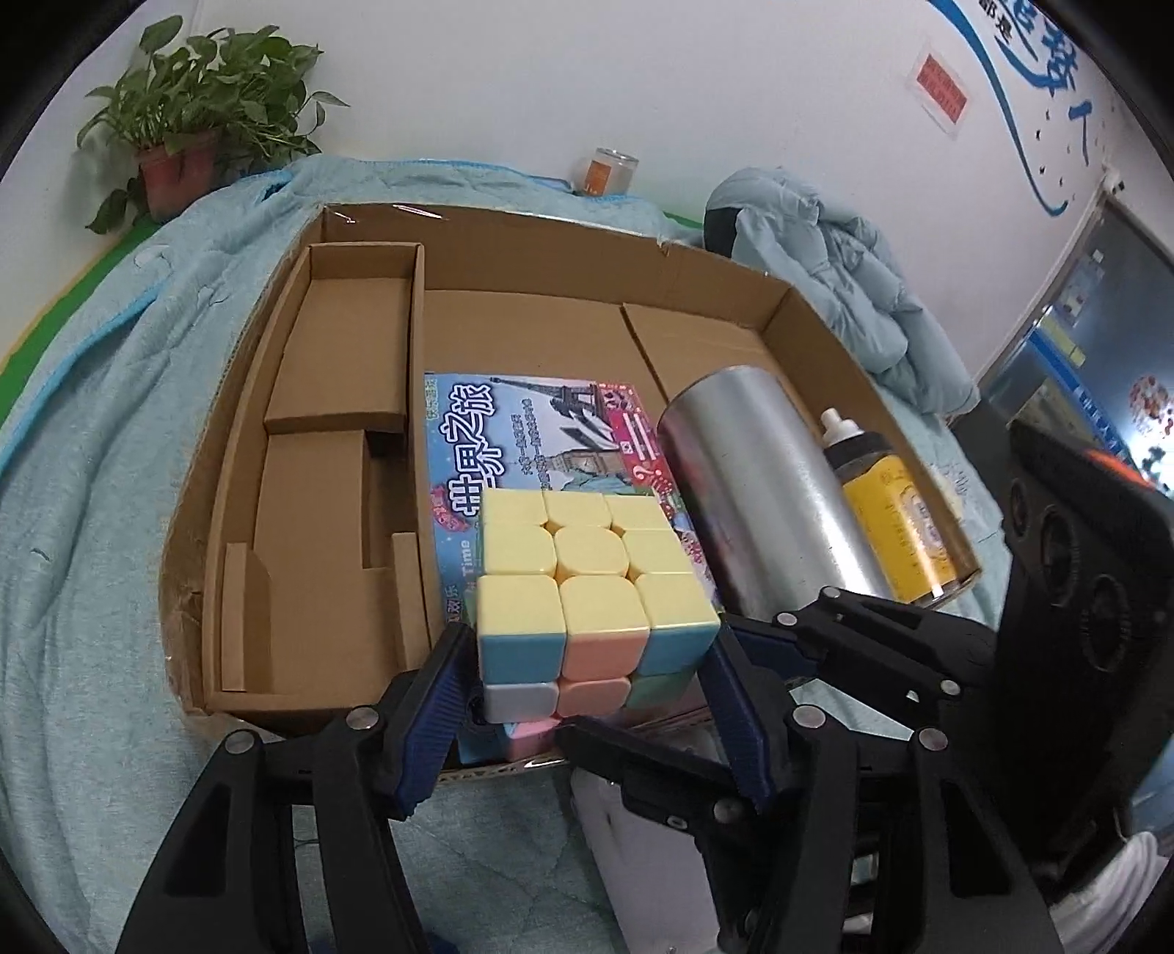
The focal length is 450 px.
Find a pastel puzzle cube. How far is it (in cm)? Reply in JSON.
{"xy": [588, 588], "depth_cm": 10.3}
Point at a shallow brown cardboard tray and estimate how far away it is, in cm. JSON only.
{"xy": [243, 470], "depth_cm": 14.2}
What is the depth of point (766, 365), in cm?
41.7
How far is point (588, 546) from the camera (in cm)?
11.5
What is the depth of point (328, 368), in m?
0.195
